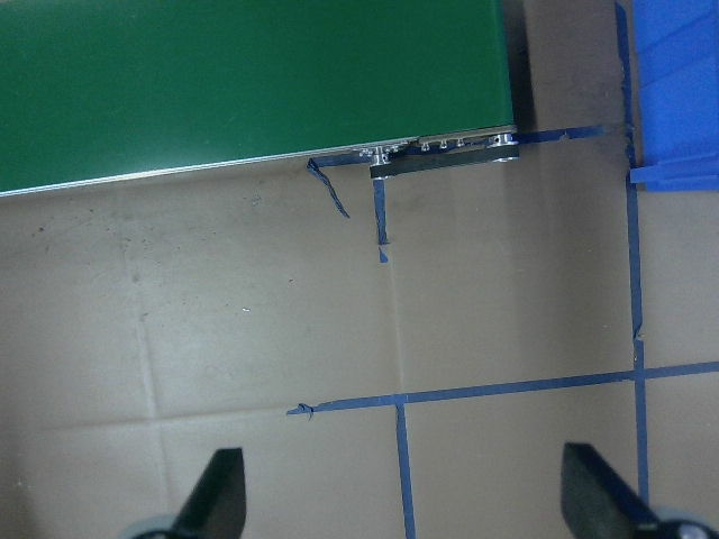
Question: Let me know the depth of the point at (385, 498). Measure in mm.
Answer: 535 millimeters

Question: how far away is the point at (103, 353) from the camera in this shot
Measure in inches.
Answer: 20.5 inches

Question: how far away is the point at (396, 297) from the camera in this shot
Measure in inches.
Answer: 20.2 inches

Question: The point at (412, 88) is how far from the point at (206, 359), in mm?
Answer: 323 millimeters

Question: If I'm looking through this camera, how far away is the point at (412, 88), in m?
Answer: 0.420 meters

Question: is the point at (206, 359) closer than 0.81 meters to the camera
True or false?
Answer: true

